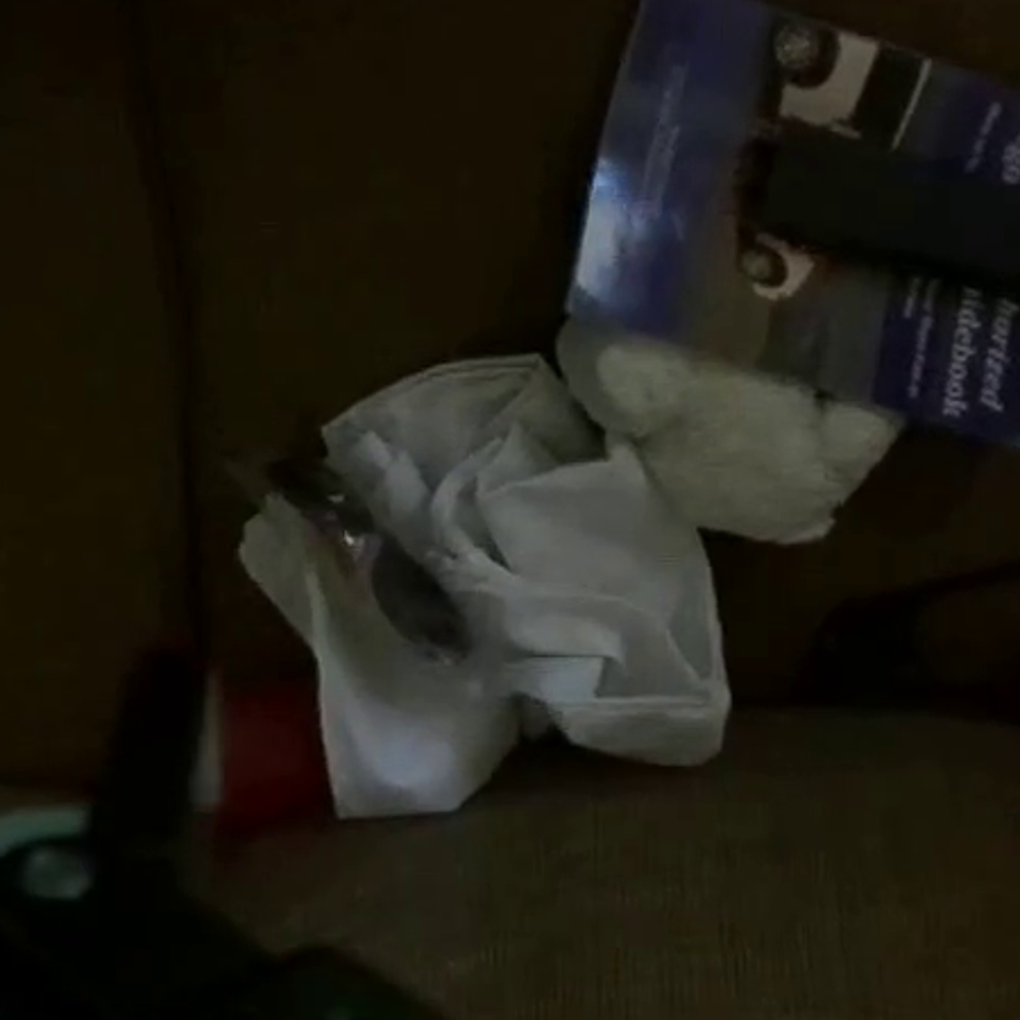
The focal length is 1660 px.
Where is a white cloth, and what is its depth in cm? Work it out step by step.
Pixel: (470, 454)
Opposite edges: (438, 369), (510, 747)
Apparent size = √((510 − 438)² + (747 − 369)²) = 385 px
Physical size ≈ 18.3 cm
Depth = focal length × physical size ÷ apparent size = 1660 × 18.3 ÷ 385 = 78.9 cm
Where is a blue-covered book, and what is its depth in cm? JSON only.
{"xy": [923, 345], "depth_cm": 73.4}
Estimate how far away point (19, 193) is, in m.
0.78
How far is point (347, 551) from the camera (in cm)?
78.5
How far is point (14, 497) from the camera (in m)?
0.83
